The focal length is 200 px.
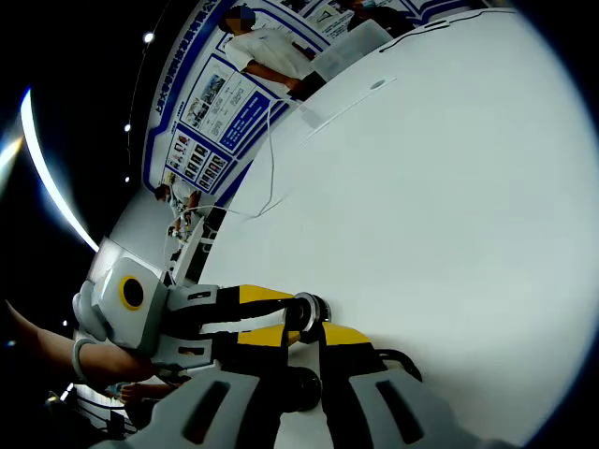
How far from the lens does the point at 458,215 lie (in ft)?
0.354

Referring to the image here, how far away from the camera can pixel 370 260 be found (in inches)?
5.99

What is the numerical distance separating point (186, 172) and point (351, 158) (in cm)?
358.6

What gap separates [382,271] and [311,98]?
93.2 centimetres

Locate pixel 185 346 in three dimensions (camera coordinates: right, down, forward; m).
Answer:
(-0.096, 0.095, 0.120)

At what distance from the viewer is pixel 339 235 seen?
0.196 meters

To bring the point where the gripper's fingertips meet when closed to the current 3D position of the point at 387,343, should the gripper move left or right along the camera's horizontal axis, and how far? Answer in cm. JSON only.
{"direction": "right", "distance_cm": 5.1}

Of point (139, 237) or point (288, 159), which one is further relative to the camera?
point (139, 237)

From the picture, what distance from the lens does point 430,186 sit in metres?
0.138

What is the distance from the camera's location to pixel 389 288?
12.6cm

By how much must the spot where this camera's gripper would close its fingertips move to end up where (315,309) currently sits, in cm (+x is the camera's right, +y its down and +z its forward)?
(0.6, 0.0, 2.1)

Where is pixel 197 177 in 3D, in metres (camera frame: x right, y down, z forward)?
(-1.855, -0.943, 3.052)

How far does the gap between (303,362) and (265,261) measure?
0.554ft

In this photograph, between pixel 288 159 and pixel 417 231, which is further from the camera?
pixel 288 159

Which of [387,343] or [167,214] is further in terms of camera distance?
[167,214]

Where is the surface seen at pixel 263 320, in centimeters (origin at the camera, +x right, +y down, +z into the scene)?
(-4.8, 10.8, 21.7)

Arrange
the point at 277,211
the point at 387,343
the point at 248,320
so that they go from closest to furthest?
the point at 387,343
the point at 248,320
the point at 277,211

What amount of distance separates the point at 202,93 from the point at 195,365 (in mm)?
2744

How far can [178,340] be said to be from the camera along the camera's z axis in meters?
0.124

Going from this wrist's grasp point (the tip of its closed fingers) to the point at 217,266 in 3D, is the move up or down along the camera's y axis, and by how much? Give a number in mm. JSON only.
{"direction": "down", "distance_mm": 31}

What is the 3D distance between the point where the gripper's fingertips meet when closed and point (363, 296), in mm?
46

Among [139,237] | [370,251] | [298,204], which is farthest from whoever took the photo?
[139,237]

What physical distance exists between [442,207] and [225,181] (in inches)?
133.70

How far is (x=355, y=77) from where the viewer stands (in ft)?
1.626

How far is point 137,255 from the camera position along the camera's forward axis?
9.392ft

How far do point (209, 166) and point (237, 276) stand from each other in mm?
3087

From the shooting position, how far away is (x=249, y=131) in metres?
2.291
